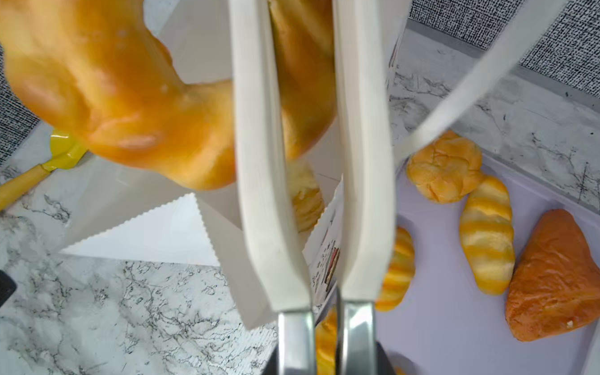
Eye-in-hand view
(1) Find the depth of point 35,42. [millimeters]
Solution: 96 millimeters
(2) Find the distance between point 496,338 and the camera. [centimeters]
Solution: 31.7 centimeters
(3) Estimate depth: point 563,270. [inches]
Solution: 11.3 inches
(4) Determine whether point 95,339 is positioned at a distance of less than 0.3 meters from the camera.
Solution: nope
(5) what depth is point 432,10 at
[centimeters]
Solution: 44.2 centimeters
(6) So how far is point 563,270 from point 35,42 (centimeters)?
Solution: 41.8 centimeters
